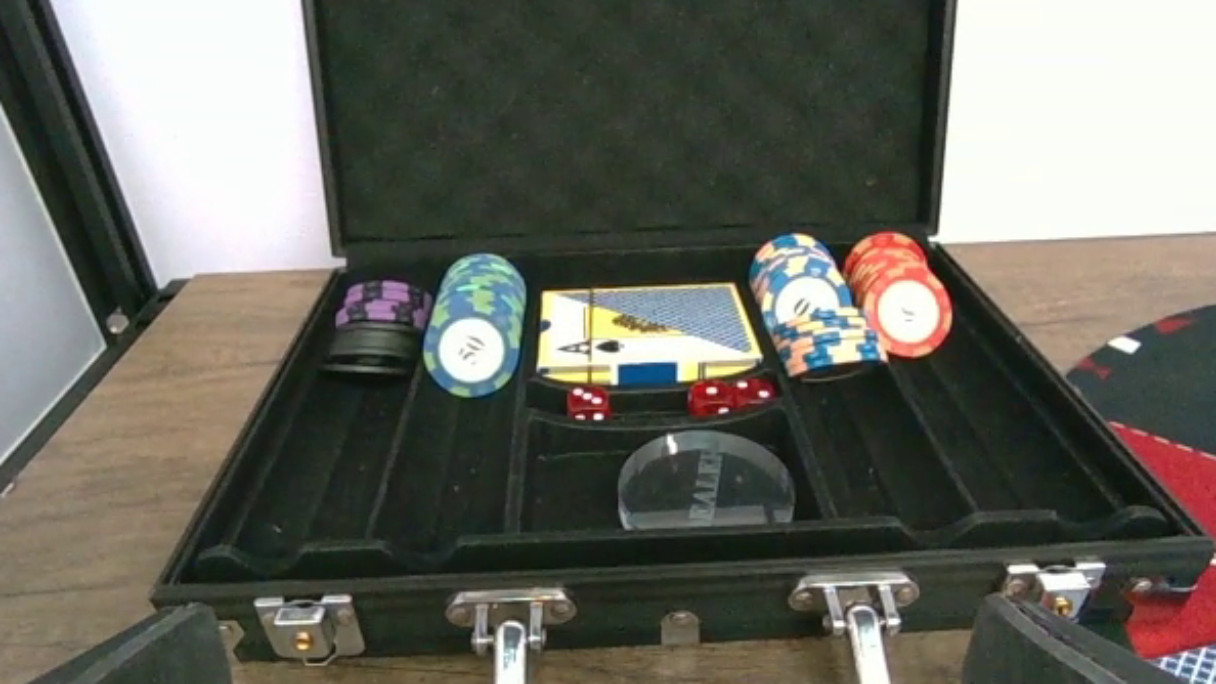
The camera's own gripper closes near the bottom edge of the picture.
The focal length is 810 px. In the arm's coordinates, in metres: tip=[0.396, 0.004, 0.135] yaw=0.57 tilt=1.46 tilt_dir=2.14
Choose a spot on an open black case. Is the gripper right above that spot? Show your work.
Open black case: pixel (625, 48)
Spot straight below the gripper: below the image
Offset right in the image ≈ 0.015 m
Offset up in the image ≈ 0.320 m
Image right, in the arm's axes = (cos(yaw), sin(yaw)) = (cos(0.57), sin(0.57)) = (0.842, 0.540)
Image up, in the arm's axes = (-sin(yaw), cos(yaw)) = (-0.540, 0.842)
Move = offset right · image right + offset up · image up = 0.015 · (0.842, 0.540) + 0.320 · (-0.540, 0.842) = (-0.160, 0.278) m
Target = tip + move = (0.396, 0.004) + (-0.160, 0.278) = (0.236, 0.282) m
Distance to move = √((-0.160)² + 0.278²) = 0.321 m
Lined up (within 0.02 m)? 0.321 ≥ 0.02, so no
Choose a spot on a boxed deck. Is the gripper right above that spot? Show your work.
Boxed deck: pixel (645, 330)
Spot straight below the gripper: below the image
Offset right in the image ≈ 0.020 m
Offset up in the image ≈ 0.235 m
Image right, in the arm's axes = (cos(yaw), sin(yaw)) = (cos(0.57), sin(0.57)) = (0.842, 0.540)
Image up, in the arm's axes = (-sin(yaw), cos(yaw)) = (-0.540, 0.842)
Move = offset right · image right + offset up · image up = 0.020 · (0.842, 0.540) + 0.235 · (-0.540, 0.842) = (-0.110, 0.209) m
Target = tip + move = (0.396, 0.004) + (-0.110, 0.209) = (0.286, 0.213) m
Distance to move = √((-0.110)² + 0.209²) = 0.236 m
Lined up (within 0.02 m)? 0.236 ≥ 0.02, so no
